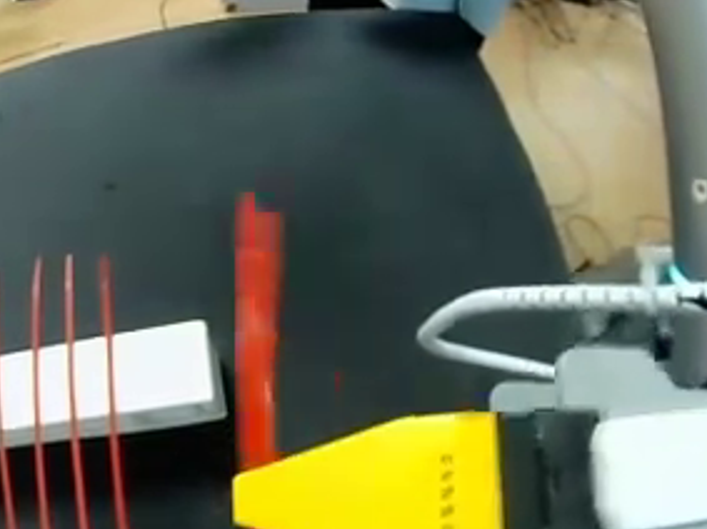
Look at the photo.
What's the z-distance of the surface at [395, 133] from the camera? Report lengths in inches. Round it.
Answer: 25 in.
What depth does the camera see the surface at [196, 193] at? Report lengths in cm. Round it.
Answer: 56 cm.
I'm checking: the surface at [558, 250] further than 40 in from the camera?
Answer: No.
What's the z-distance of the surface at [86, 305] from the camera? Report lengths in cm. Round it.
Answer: 49 cm.
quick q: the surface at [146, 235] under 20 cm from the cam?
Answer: No.
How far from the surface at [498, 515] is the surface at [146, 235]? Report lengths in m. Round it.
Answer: 0.51 m.
